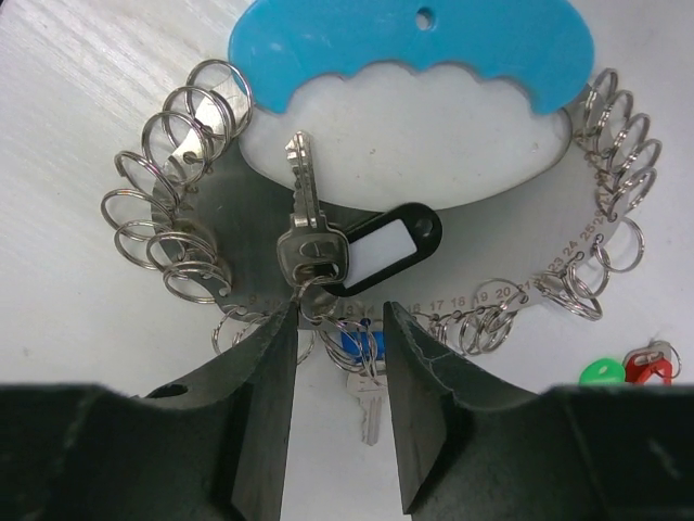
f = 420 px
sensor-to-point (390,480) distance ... 21.8 centimetres
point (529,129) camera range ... 14.9 centimetres
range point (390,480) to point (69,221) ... 18.8 centimetres
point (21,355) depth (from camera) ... 15.8 centimetres
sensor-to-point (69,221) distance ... 14.0 centimetres
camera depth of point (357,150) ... 14.3 centimetres
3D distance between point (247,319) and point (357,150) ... 7.6 centimetres
